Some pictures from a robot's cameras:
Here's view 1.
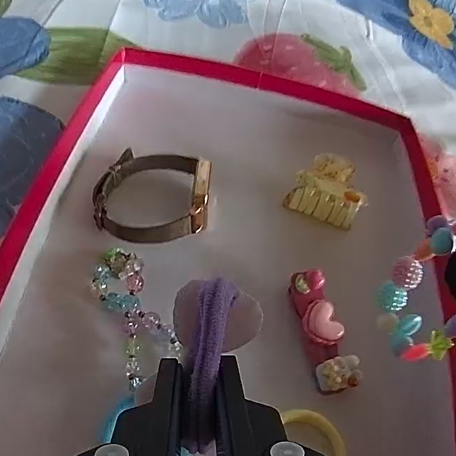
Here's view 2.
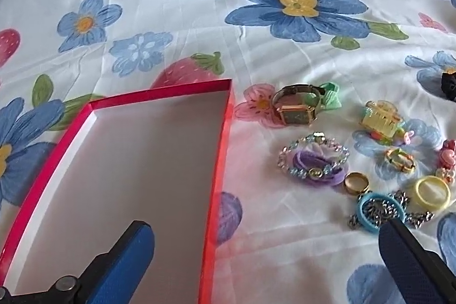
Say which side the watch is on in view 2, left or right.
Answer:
right
